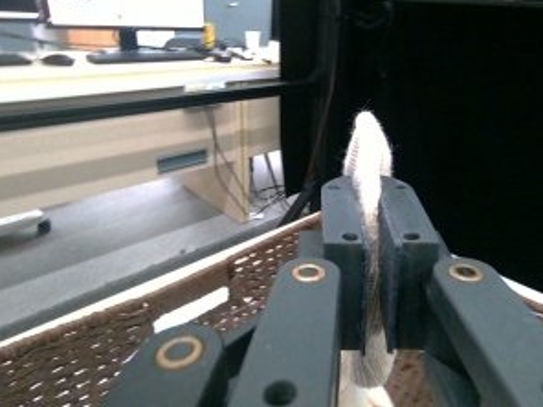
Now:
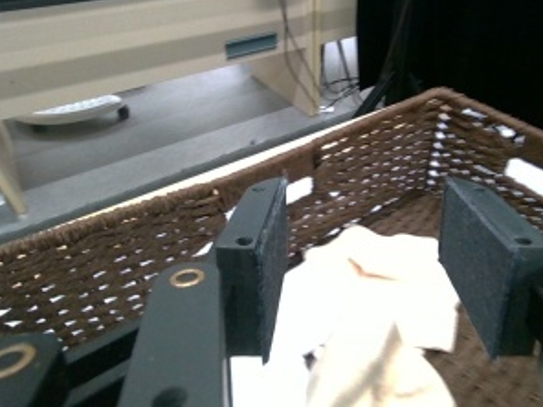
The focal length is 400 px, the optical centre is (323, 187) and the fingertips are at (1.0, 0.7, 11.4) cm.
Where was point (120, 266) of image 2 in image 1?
[56, 377]
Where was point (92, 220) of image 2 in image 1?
[38, 336]
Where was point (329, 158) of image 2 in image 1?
[241, 270]
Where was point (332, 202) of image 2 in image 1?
[246, 306]
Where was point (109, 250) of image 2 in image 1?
[48, 362]
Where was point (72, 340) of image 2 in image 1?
out of view
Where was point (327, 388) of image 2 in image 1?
out of view
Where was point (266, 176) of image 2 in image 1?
[188, 289]
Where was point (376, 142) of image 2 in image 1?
[281, 254]
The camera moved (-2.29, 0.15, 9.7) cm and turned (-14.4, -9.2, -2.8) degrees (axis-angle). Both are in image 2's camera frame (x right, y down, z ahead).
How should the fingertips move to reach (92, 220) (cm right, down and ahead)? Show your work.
Same point in image 1: (38, 336)
Lens distortion: small
With the camera's turn undone = (38, 336) rotated by (14.4, 9.2, 2.8) degrees = (133, 211)
Parallax in x = 133 - 92 = 41 px
Pixels from centre = 133 - 323 = -190 px
Depth = (focal length * move right - pixels from centre * move ahead) / parallax = (400 * (-2.29) - (-190) * 9.7) / 41 = (-916 - (-1843)) / 41 = 927 / 41 = 22.6 cm
Right of the camera = (x - centre x) * depth / focal length = (92 - 323) * 22.6 / 400 = -13.1 cm
Down from the camera = (y - centre y) * depth / focal length = (220 - 187) * 22.6 / 400 = 1.9 cm
From the fingertips = (right, down, depth) - fingertips = (-13.1, 1.9, 22.6) - (1.0, 0.7, 11.4) = (-14.1, 1.2, 11.2) cm
If I closed now, would that point be between the fingertips? no
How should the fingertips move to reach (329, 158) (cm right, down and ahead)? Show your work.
Same point in image 1: (241, 270)
Lens distortion: small
With the camera's turn undone = (241, 270) rotated by (14.4, 9.2, 2.8) degrees = (306, 165)
Parallax in x = 306 - 329 = -23 px
Pixels from centre = 306 - 323 = -17 px
Depth = (focal length * move right - pixels from centre * move ahead) / parallax = (400 * (-2.29) - (-17) * 9.7) / (-23) = (-916 - (-164.9)) / (-23) = -751.1 / (-23) = 32.7 cm
Right of the camera = (x - centre x) * depth / focal length = (329 - 323) * 32.7 / 400 = 0.5 cm
Down from the camera = (y - centre y) * depth / focal length = (158 - 187) * 32.7 / 400 = -2.4 cm
From the fingertips = (right, down, depth) - fingertips = (0.5, -2.4, 32.7) - (1.0, 0.7, 11.4) = (-0.5, -3.1, 21.3) cm
If I closed now, would that point be between the fingertips? no
